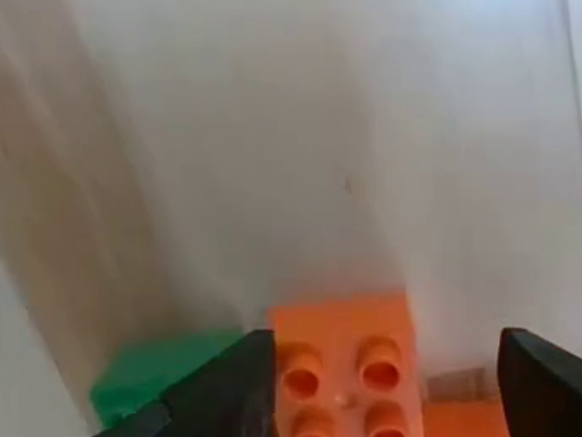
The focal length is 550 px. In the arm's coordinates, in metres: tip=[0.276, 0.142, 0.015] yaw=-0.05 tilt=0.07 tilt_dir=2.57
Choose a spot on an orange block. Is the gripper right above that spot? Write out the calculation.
Orange block: pixel (345, 379)
Where the gripper would land: (382, 353)
Gap right in the picture ~ -0.007 m
Gap up in the picture ~ -0.006 m
Picture right, in the arm's axes = (cos(yaw), sin(yaw)) = (cos(-0.05), sin(-0.05)) = (0.999, -0.050)
Picture up, in the arm's axes = (-sin(yaw), cos(yaw)) = (0.050, 0.999)
Move = gap right * picture right + gap up * picture up = -0.007 * (0.999, -0.050) + (-0.006) * (0.050, 0.999) = (-0.007, -0.006) m
Target = tip + move = (0.276, 0.142) + (-0.007, -0.006) = (0.269, 0.136) m
Distance to move = sqrt((-0.007)**2 + (-0.006)**2) = 0.009 m
Lined up (within 0.02 m)? 0.009 < 0.02, so yes
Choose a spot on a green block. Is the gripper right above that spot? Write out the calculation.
Green block: pixel (143, 372)
Where the gripper would land: (382, 353)
Gap right in the picture ~ -0.052 m
Gap up in the picture ~ -0.010 m
Picture right, in the arm's axes = (cos(yaw), sin(yaw)) = (cos(-0.05), sin(-0.05)) = (0.999, -0.050)
Picture up, in the arm's axes = (-sin(yaw), cos(yaw)) = (0.050, 0.999)
Move = gap right * picture right + gap up * picture up = -0.052 * (0.999, -0.050) + (-0.010) * (0.050, 0.999) = (-0.052, -0.007) m
Target = tip + move = (0.276, 0.142) + (-0.052, -0.007) = (0.224, 0.135) m
Distance to move = sqrt((-0.052)**2 + (-0.007)**2) = 0.052 m
Lined up (within 0.02 m)? 0.052 >= 0.02, so no
